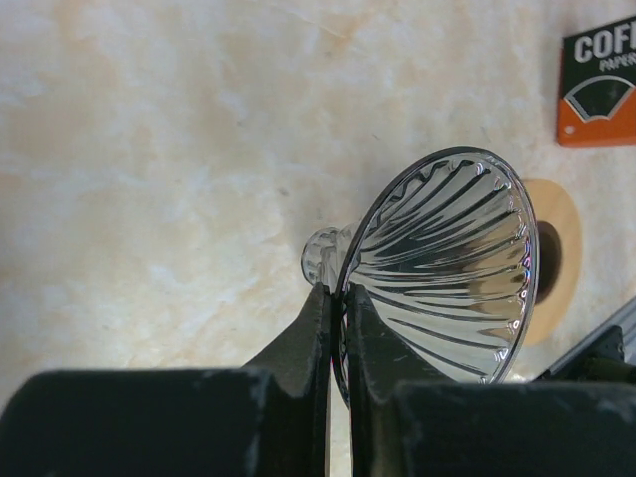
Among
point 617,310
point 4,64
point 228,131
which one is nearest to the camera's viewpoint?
point 4,64

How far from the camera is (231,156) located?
13.01 inches

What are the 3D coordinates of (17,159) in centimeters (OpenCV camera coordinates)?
(-18.0, -4.7, 26.6)

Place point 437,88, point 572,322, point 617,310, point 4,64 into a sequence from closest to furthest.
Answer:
point 4,64, point 437,88, point 572,322, point 617,310

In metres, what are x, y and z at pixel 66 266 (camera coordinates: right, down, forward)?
(-0.161, 0.018, 0.284)

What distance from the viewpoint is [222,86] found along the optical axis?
32.2 centimetres

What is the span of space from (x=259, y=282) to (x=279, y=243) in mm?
35

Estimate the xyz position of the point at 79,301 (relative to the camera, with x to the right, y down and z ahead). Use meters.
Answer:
(-0.156, 0.041, 0.290)

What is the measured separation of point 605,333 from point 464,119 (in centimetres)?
43.5

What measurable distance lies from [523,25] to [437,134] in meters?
0.19

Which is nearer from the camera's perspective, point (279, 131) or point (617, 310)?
point (279, 131)

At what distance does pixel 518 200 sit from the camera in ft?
0.55

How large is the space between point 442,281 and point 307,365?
0.381ft

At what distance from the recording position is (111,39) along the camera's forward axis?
0.28m

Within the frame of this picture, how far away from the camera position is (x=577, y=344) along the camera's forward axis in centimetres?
60.9

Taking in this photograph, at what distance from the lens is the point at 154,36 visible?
0.970 ft

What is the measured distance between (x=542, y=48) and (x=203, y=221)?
452mm

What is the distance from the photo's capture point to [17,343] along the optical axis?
276 mm

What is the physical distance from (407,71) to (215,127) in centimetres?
19.6

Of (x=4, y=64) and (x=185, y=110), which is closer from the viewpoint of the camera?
(x=4, y=64)

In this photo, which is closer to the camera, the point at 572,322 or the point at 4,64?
the point at 4,64

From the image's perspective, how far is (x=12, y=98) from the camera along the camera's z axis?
262mm

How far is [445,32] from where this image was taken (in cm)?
42.4
